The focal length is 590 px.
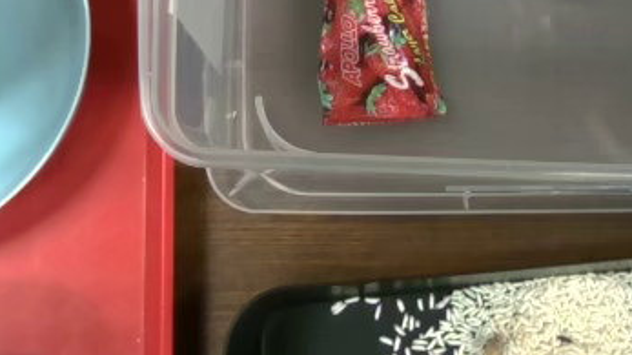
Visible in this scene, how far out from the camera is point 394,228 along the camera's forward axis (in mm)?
271

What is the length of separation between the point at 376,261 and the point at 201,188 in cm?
8.6

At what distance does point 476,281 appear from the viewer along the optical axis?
262mm

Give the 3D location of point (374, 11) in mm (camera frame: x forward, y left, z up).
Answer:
(266, -27, 75)

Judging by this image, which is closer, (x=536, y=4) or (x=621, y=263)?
(x=621, y=263)

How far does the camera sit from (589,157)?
273mm

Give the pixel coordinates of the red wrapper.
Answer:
[379,17]

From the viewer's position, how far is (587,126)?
0.902 feet

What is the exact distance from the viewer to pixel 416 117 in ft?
0.865

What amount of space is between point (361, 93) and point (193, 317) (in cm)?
12.3

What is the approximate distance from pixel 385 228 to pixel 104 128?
135 millimetres

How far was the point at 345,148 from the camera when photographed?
0.899 feet

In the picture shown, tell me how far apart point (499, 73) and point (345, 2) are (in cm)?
8.2

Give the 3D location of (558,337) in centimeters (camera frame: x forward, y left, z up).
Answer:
(26.4, -11.2, -7.4)

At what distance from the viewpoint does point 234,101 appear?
274 millimetres

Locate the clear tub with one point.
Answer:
(521,179)

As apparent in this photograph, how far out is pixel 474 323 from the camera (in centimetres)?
26.5
